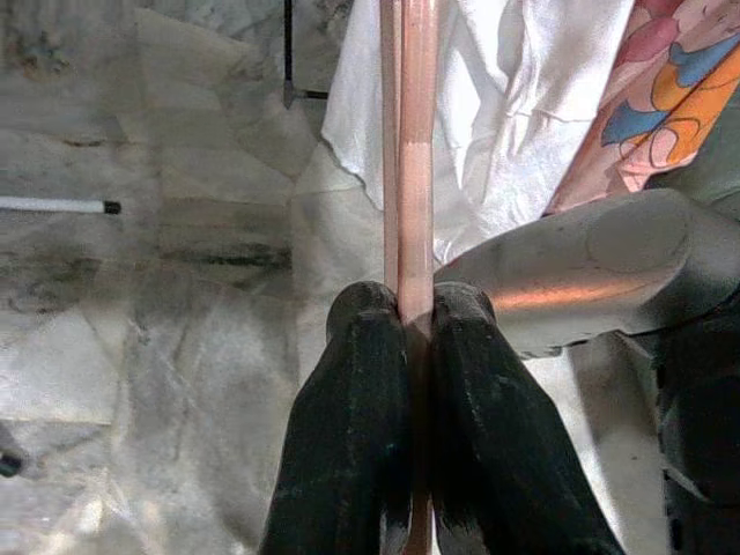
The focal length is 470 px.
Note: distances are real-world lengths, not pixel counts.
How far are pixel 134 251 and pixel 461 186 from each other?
0.63 meters

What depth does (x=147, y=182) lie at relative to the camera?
98.6cm

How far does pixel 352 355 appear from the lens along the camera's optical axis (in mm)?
68

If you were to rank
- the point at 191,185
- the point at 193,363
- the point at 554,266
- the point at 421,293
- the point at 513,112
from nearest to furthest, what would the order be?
1. the point at 421,293
2. the point at 554,266
3. the point at 513,112
4. the point at 193,363
5. the point at 191,185

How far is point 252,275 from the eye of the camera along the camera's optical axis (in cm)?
91.8

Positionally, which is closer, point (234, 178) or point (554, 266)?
point (554, 266)

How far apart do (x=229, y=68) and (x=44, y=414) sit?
886 millimetres

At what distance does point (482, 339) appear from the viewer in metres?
0.07

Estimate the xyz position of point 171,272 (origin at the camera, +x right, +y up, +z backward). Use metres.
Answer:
(-0.387, 0.007, -0.898)

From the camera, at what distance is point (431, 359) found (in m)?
0.08

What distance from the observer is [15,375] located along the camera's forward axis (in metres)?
0.78

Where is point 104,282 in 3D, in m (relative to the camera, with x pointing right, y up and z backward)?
(-0.502, -0.012, -0.873)

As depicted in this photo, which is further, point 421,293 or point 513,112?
point 513,112

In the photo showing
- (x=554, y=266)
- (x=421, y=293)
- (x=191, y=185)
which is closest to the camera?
(x=421, y=293)

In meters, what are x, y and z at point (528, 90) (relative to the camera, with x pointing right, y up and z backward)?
(0.205, 0.247, -0.627)

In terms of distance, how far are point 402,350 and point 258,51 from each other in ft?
4.44

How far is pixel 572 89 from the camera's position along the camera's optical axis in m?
0.56

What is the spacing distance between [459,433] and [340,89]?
933mm

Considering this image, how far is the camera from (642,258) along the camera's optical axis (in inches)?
10.53

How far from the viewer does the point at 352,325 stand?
75mm

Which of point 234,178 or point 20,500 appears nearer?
point 20,500

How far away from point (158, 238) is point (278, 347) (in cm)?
32.8

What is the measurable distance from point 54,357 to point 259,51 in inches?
35.05
